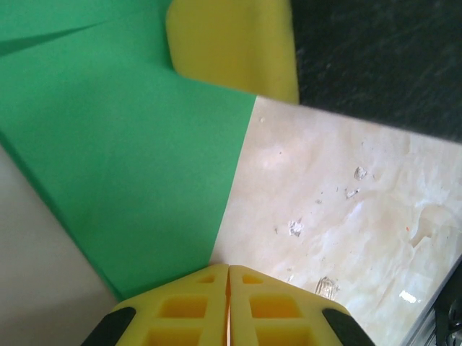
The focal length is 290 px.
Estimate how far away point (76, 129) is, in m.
0.062
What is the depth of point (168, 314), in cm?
7.2
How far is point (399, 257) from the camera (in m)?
0.175
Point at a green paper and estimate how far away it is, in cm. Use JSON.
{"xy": [127, 145], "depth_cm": 6.9}
